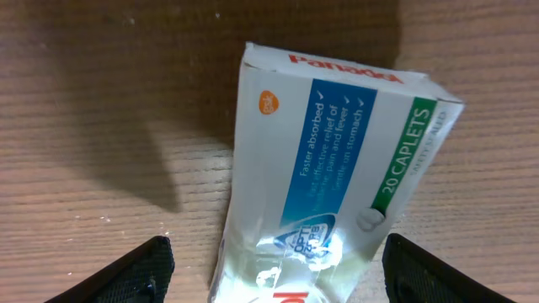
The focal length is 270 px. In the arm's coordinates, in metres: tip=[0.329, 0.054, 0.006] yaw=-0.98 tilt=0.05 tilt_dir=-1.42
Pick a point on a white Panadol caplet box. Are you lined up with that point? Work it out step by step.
White Panadol caplet box: at (328, 168)
Spot straight below the gripper: (269, 248)
Error right in the picture ≈ 0.013 m
Error up in the picture ≈ 0.039 m
Picture right, in the arm's axes = (cos(yaw), sin(yaw)) = (cos(-0.98), sin(-0.98)) = (0.557, -0.830)
Picture up, in the arm's axes = (-sin(yaw), cos(yaw)) = (0.830, 0.557)
Move = error right × picture right + error up × picture up = 0.013 × (0.557, -0.830) + 0.039 × (0.830, 0.557) = (0.040, 0.011) m
New position = tip + move = (0.329, 0.054) + (0.040, 0.011) = (0.369, 0.065) m
Length of the move = √(0.040² + 0.011²) = 0.041 m
Lined up (within 0.02 m)? 0.041 ≥ 0.02, so no
